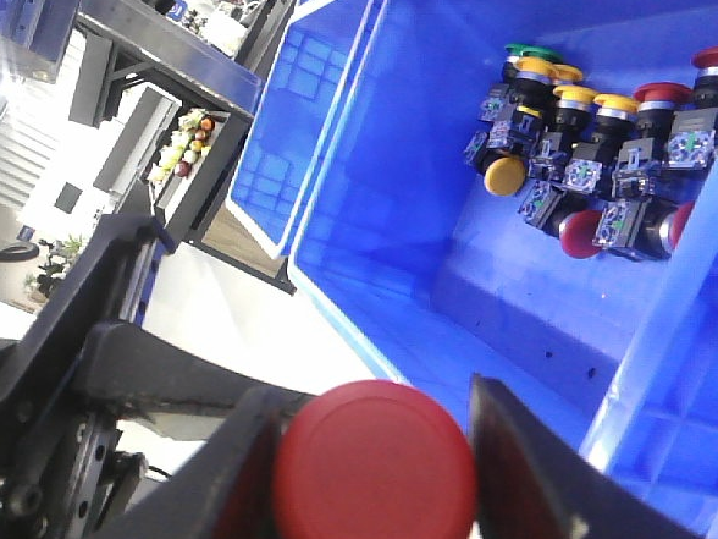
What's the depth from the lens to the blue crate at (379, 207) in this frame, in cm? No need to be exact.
60
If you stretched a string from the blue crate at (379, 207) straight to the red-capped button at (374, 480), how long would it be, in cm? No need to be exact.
51
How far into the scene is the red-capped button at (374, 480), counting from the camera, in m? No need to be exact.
0.10
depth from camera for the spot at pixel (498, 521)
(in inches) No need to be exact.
4
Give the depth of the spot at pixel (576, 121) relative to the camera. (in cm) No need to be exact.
48
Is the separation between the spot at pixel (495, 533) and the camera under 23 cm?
Yes.
